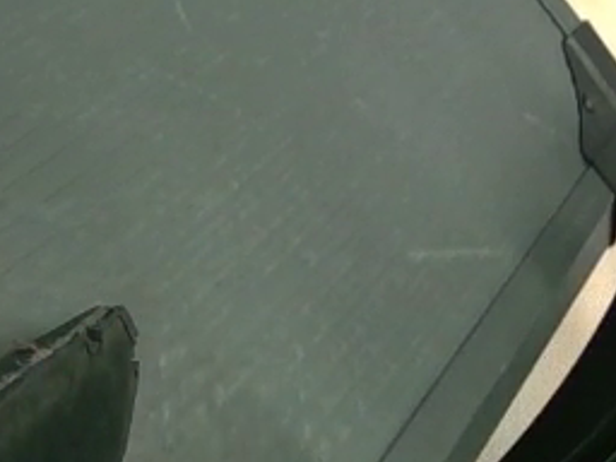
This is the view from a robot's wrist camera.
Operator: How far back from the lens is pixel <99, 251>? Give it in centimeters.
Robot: 16.0 cm
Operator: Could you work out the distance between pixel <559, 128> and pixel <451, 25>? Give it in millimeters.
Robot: 36 mm
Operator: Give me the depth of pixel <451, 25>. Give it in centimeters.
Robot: 22.8 cm
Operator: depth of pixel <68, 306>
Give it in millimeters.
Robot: 155 mm
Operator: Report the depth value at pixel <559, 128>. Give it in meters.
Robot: 0.237 m
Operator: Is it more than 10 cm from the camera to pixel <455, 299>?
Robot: yes
